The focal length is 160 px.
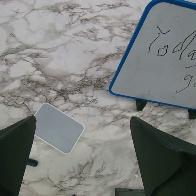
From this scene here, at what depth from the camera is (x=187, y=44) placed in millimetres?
248

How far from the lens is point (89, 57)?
40.3cm

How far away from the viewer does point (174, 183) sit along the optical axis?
7.4 cm

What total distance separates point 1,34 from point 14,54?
65mm

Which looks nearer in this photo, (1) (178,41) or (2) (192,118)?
(1) (178,41)

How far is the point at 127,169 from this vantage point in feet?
1.129

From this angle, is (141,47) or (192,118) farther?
(192,118)

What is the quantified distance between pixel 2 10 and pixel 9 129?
1.383 feet

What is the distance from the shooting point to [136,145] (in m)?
0.132

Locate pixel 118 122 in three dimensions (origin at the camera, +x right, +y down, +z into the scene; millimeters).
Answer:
(48, 55, 370)

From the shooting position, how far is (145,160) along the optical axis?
111 millimetres

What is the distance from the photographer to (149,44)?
0.260 metres

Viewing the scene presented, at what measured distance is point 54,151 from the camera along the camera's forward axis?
1.068ft

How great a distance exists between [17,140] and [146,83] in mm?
278

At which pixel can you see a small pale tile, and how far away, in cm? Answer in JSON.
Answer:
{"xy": [58, 133], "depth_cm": 31.7}

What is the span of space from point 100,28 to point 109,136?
28.4 cm

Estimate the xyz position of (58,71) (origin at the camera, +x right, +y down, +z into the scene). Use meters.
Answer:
(-0.094, -0.061, 0.376)

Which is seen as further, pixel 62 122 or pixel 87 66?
pixel 87 66
